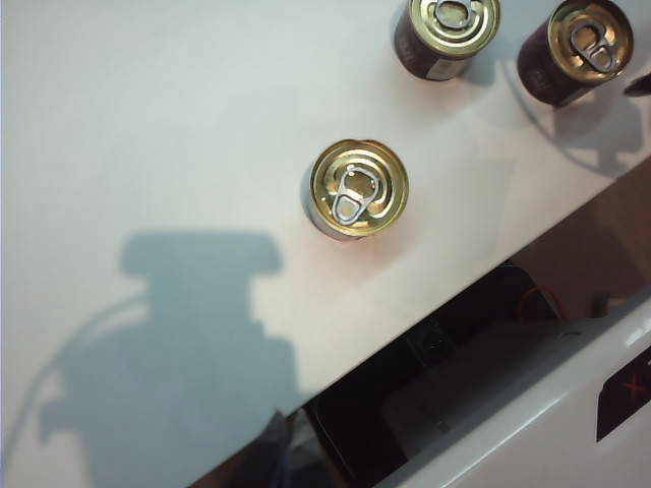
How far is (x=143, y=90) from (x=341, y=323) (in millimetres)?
182

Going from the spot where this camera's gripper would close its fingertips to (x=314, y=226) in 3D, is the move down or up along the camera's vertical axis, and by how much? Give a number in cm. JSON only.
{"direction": "up", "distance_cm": 5.0}

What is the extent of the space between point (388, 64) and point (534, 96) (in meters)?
0.098

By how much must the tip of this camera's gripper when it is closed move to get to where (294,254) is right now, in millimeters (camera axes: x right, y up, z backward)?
(-15, 32, -182)

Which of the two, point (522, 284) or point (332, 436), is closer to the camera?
point (332, 436)

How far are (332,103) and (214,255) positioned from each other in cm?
11.9

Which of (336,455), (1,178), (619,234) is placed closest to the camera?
(1,178)

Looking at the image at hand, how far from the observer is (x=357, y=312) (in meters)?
0.279

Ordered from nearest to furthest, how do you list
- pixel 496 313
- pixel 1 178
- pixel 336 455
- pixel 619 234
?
pixel 1 178
pixel 336 455
pixel 496 313
pixel 619 234

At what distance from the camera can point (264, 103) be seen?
0.283m

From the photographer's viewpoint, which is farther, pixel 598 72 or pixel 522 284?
pixel 522 284

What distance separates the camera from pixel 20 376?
25.4 centimetres

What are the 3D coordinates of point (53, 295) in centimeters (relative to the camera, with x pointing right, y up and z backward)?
(-15.7, -2.8, -26.0)

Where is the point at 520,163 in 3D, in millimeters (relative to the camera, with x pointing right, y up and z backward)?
(120, 53, -299)

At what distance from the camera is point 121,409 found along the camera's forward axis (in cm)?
25.8

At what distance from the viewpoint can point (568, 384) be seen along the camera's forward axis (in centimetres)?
29.4

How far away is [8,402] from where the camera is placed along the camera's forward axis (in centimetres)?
25.2

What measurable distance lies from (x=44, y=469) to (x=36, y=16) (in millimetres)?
259

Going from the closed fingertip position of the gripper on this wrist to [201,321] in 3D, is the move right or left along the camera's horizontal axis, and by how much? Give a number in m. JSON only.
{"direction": "left", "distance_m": 0.067}

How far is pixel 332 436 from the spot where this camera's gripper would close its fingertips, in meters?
0.887

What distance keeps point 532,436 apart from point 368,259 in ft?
0.488

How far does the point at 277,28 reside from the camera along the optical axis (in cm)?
28.8

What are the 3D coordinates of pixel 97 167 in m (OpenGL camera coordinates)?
(-0.137, 0.045, -0.269)

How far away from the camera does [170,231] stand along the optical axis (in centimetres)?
27.0

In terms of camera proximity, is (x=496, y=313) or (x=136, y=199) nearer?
(x=136, y=199)

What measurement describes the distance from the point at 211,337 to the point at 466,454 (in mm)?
170

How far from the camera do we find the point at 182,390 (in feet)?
0.863
